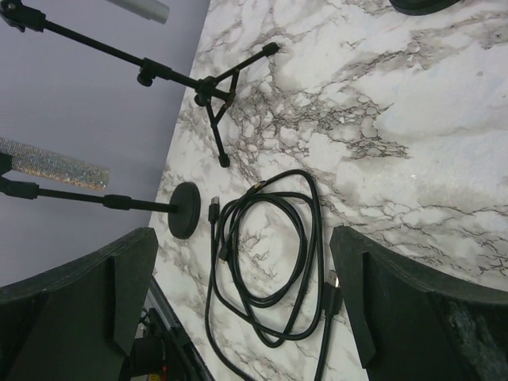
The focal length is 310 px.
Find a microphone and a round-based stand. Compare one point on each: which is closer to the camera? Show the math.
Microphone: at (32, 160), depth ≈ 42.6 cm
Round-based stand: at (182, 221), depth ≈ 57.6 cm
Comparison: 42.6 < 57.6
Closer to the camera: microphone
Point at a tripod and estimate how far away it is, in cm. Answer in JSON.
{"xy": [20, 16], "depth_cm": 34.0}
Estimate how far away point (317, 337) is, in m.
0.325
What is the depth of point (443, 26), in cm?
27.3
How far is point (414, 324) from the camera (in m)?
0.073
